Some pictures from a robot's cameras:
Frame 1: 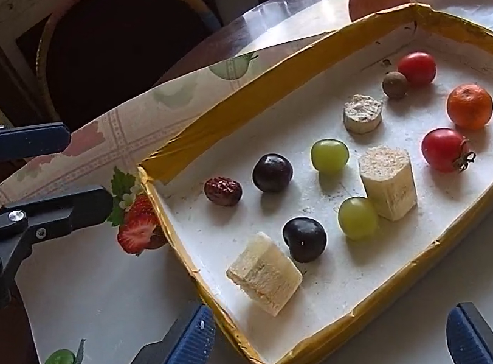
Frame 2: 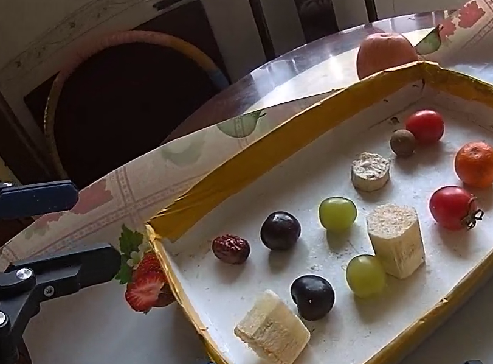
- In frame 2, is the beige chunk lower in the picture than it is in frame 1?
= yes
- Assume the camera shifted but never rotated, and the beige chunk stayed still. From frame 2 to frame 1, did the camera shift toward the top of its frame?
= no
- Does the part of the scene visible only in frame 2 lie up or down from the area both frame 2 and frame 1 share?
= up
